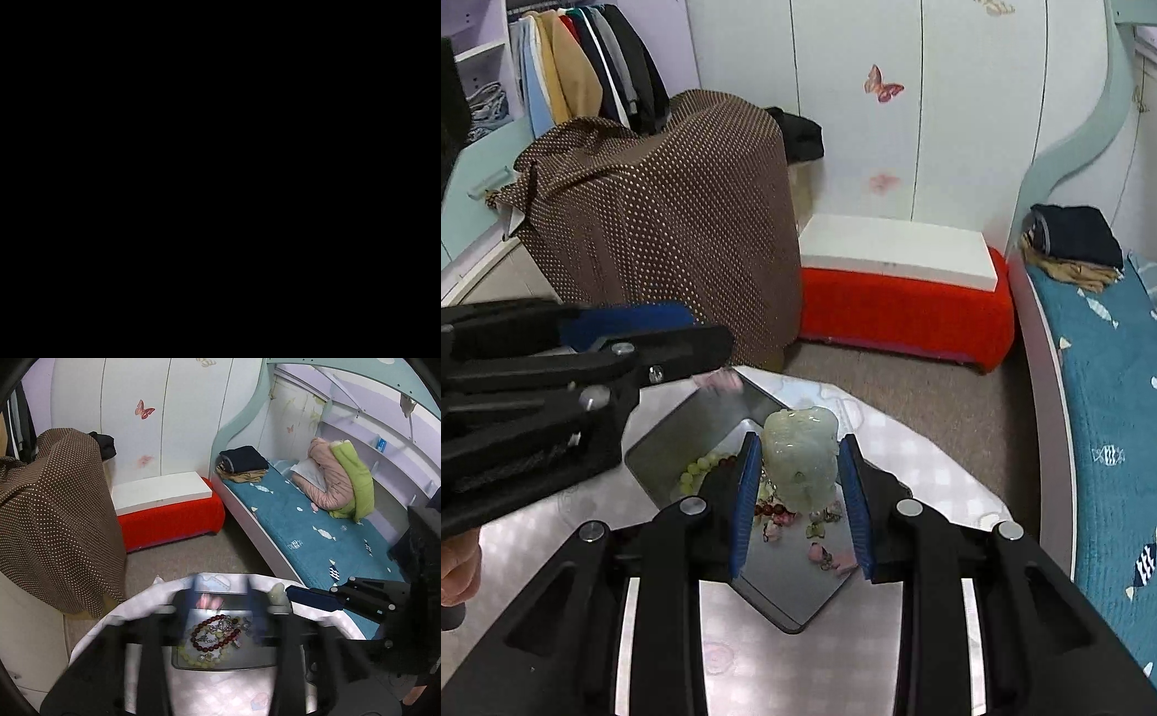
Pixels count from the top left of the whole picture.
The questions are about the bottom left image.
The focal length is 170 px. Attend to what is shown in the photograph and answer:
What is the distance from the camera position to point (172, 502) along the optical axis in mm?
959

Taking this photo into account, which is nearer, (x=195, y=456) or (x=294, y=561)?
(x=294, y=561)

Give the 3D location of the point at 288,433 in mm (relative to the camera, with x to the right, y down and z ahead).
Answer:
(614, -928, 1255)

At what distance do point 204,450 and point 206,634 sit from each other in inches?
46.84

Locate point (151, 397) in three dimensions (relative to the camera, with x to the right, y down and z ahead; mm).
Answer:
(-408, -814, 685)

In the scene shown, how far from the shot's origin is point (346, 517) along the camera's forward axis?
3.404ft

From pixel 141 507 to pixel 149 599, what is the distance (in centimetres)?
78.0

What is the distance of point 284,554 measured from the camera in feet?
2.44

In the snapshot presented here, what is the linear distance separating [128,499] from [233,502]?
2.129 ft

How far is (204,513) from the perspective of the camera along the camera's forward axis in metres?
1.09

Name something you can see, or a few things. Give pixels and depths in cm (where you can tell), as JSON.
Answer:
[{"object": "round table", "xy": [210, 697]}, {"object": "dark red bead bracelet", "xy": [212, 633]}, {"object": "pink charm", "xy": [205, 602]}, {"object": "teal mattress", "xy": [317, 534], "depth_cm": 85.4}, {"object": "brown dotted cover", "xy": [49, 512]}, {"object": "grey metal tray", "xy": [259, 664], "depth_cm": 18.4}]

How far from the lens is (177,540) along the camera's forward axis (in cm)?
116.3

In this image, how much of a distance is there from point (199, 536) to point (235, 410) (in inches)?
38.82

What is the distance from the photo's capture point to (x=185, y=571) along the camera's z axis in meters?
1.06

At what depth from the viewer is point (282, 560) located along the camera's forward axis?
0.75 metres

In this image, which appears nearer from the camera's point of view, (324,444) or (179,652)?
(179,652)

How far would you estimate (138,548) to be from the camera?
1.03 metres
